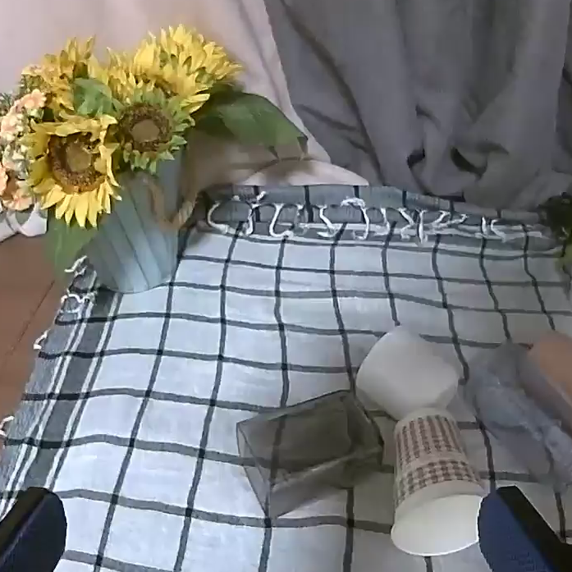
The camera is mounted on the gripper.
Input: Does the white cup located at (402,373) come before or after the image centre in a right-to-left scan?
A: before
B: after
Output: A: before
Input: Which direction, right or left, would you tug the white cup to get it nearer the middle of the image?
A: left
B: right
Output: A: left
